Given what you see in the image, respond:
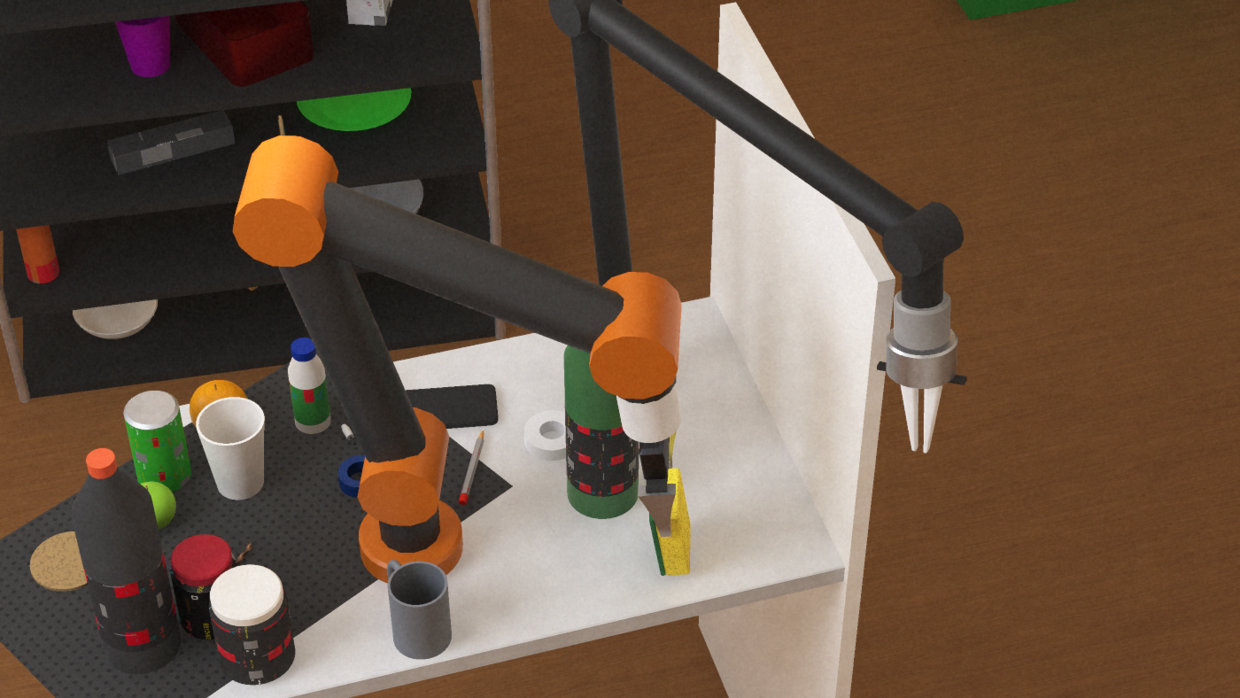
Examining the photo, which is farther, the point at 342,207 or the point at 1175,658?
the point at 1175,658

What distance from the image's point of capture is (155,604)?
2568mm

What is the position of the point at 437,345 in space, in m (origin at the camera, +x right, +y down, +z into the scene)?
(-0.321, -0.005, 4.041)

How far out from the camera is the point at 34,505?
3769mm

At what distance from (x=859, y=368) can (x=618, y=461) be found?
351 mm

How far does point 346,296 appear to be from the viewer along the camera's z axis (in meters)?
2.45

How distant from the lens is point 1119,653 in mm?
3544

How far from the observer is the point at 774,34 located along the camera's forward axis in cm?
470.4

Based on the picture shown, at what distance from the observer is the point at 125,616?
255.7 cm

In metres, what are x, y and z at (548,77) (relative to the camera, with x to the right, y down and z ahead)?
(-0.142, -0.542, 4.601)

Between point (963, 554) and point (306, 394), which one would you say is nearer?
point (306, 394)

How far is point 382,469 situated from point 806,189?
573 mm

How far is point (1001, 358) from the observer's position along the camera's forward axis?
4.02m

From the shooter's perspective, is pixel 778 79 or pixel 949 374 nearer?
pixel 949 374

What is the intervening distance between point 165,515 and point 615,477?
541 millimetres

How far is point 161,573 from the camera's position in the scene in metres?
2.56

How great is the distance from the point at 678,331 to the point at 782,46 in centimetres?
229.9
